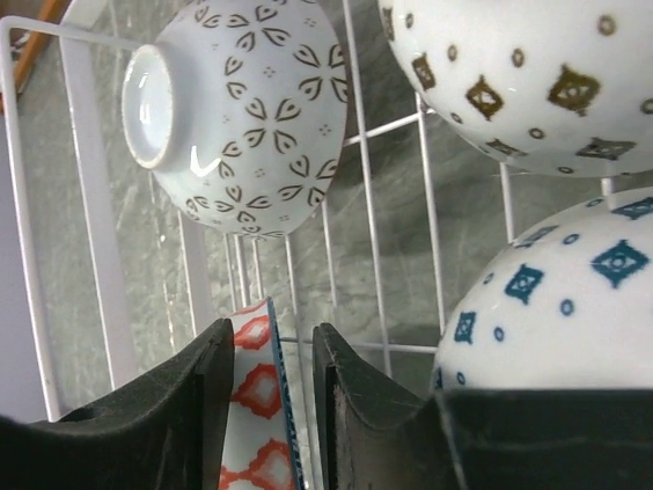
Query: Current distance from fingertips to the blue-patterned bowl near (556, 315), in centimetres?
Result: The fingertips are 8.2 centimetres from the blue-patterned bowl near (556, 315).
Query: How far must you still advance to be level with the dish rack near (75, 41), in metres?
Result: I'd say 0.159 metres.
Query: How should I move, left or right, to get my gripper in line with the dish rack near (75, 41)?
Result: The answer is left.
